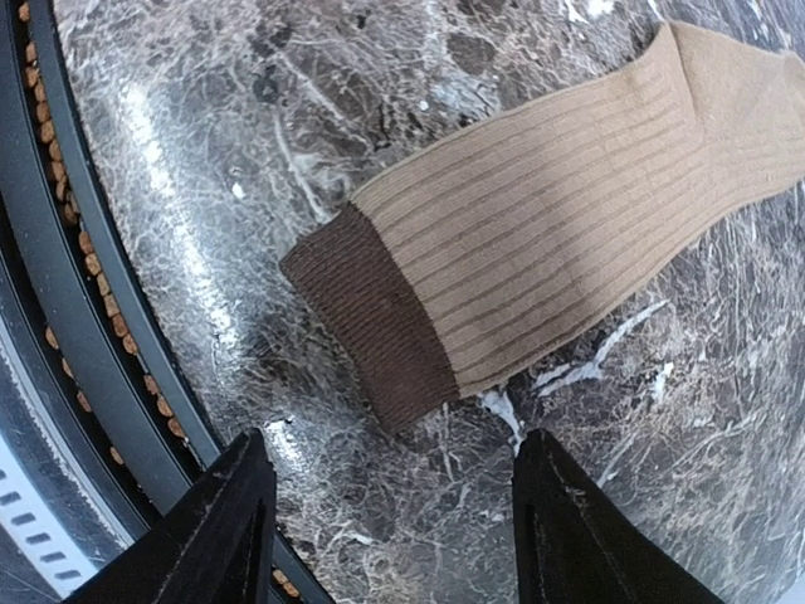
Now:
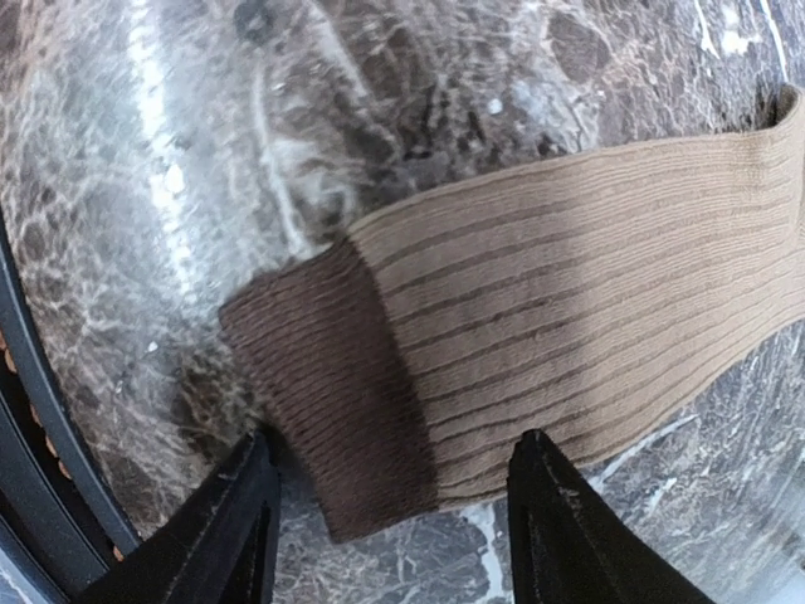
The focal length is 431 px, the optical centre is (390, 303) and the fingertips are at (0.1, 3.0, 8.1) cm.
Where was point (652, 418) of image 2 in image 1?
[611, 296]
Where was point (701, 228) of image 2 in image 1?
[604, 147]
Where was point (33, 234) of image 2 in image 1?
[144, 244]
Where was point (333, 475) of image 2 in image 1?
[372, 361]
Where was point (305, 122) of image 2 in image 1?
[309, 142]
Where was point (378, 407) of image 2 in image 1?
[393, 311]
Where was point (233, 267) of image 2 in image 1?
[283, 237]
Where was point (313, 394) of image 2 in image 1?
[349, 306]
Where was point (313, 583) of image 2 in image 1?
[380, 490]
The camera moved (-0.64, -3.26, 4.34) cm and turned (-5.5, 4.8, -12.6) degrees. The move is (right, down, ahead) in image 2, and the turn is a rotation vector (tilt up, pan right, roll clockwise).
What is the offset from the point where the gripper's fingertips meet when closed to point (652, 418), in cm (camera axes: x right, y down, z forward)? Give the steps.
Same point in image 1: (611, 296)
Lens distortion: too large to triangulate
Estimated depth ≈ 10.7 cm
Right of the camera ≈ 7.6 cm
Down from the camera ≈ 3.4 cm
Offset = (right, down, depth) - fingertips = (7.6, 3.4, 10.7) - (0.1, 3.0, 8.1) = (7.5, 0.4, 2.6) cm
Is that point where the fingertips would close? no
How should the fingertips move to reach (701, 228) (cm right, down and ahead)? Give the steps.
Same point in image 1: (604, 147)
Lens distortion: too large to triangulate
Estimated depth ≈ 9.9 cm
Right of the camera ≈ 8.8 cm
Down from the camera ≈ -2.1 cm
Offset = (right, down, depth) - fingertips = (8.8, -2.1, 9.9) - (0.1, 3.0, 8.1) = (8.7, -5.1, 1.8) cm
Is that point where the fingertips would close? no
